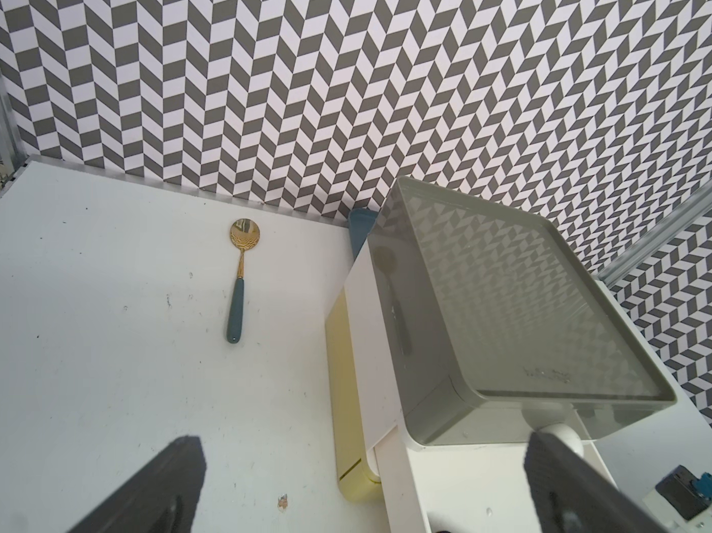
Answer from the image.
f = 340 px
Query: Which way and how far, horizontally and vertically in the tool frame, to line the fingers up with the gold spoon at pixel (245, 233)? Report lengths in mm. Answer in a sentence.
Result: The sideways and vertical offset from the gripper's axis to the gold spoon at pixel (245, 233) is 146 mm to the left and 113 mm down.
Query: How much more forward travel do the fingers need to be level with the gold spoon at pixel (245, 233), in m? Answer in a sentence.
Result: For the fingertips to be even with the gold spoon at pixel (245, 233), the arm must advance 0.379 m.
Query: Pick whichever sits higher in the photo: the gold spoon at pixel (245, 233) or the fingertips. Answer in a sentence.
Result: In the photo, the gold spoon at pixel (245, 233) appears higher than the fingertips.
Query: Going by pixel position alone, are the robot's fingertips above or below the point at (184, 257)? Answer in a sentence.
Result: The robot's fingertips appear below the point at (184, 257) in the photo.
